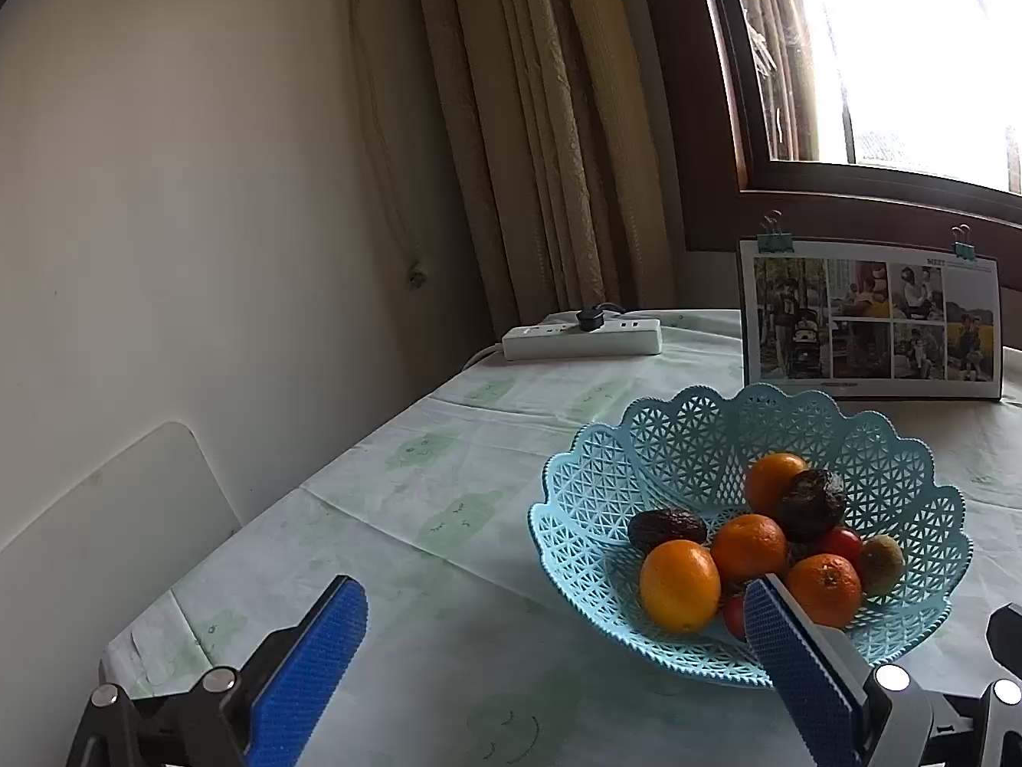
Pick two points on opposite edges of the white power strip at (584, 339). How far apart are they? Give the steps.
Actual span ≈ 19.0 cm
Opposite edges: (502, 344), (661, 336)
Apparent span = sqrt((661 - 502)^2 + (344 - 336)^2) = 159 px
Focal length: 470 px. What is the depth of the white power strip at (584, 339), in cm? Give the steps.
Distance from the camera = focal length * actual span / apparent span = 470 * 19.0 / 159 = 56.2 cm
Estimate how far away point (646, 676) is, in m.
0.191
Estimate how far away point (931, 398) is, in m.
0.337
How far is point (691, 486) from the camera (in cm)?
28.7
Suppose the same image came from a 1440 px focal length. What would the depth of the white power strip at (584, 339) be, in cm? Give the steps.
Distance from the camera = focal length * actual span / apparent span = 1440 * 19.0 / 159 = 172.1 cm
